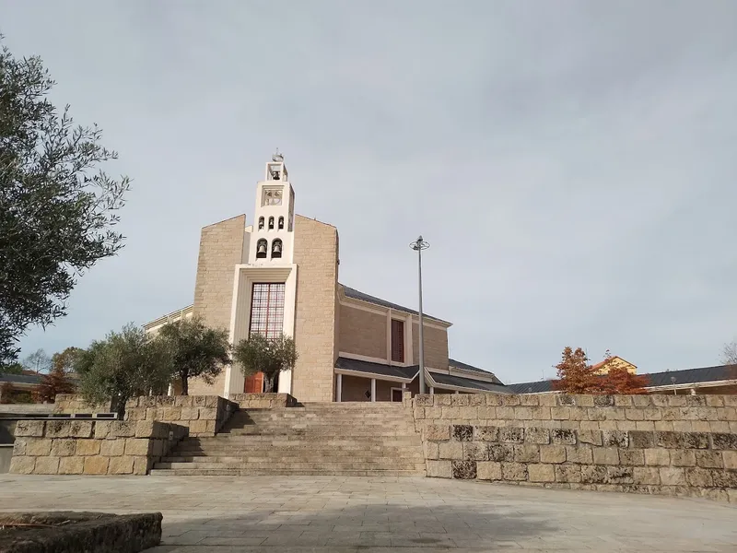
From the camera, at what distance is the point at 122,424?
1186 centimetres

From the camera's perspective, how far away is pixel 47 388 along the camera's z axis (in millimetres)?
34562

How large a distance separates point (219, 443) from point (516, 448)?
7772 mm

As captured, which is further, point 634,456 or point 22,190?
point 634,456

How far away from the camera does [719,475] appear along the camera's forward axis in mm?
11031

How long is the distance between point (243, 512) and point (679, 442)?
996 cm

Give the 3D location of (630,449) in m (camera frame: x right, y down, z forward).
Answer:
(5.99, 3.95, 11.35)

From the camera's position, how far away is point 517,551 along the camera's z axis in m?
4.64

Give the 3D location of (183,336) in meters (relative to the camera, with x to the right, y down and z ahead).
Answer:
(-7.96, 2.60, 21.41)

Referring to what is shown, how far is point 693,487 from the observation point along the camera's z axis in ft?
35.9

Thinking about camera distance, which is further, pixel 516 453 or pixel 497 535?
pixel 516 453

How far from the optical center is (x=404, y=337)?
34.5 m

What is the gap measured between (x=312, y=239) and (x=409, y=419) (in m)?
14.8

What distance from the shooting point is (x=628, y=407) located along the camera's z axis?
12266 millimetres

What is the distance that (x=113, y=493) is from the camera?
848cm

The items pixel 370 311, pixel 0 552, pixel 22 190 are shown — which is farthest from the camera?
pixel 370 311

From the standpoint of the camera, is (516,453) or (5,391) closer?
(516,453)

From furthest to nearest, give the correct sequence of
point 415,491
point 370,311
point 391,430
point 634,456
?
point 370,311
point 391,430
point 634,456
point 415,491

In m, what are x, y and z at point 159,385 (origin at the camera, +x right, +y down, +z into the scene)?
(-7.61, 3.98, 18.11)

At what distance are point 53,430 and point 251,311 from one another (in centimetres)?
1566

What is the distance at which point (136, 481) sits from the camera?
10.4 meters

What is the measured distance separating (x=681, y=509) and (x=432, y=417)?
6077mm

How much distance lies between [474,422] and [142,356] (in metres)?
12.1
